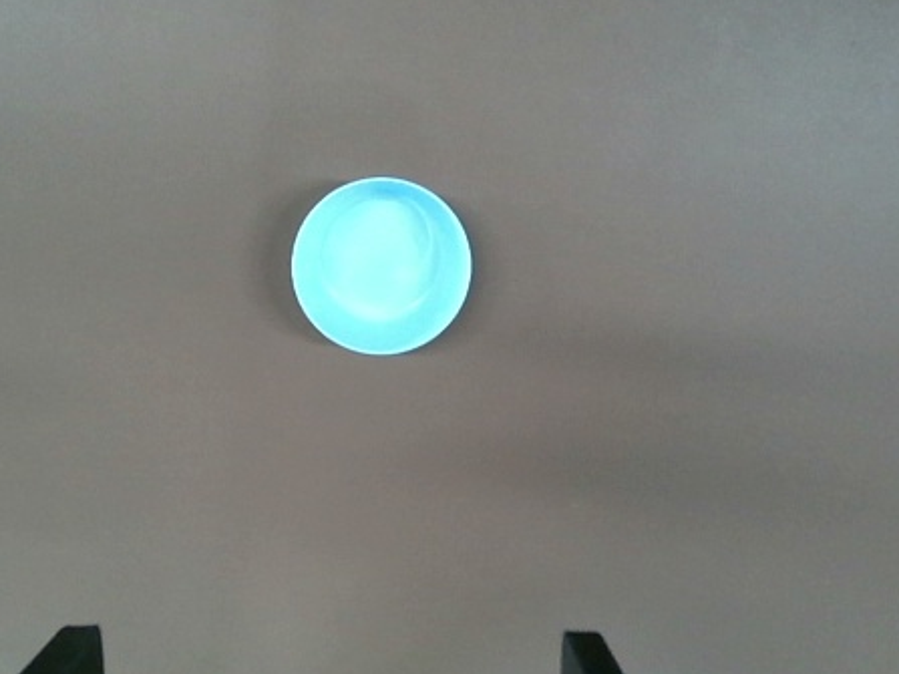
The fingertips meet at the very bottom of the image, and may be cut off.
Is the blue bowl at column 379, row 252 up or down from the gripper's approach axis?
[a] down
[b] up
[b] up
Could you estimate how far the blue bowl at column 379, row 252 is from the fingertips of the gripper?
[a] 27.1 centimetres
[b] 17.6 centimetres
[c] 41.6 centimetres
[c] 41.6 centimetres
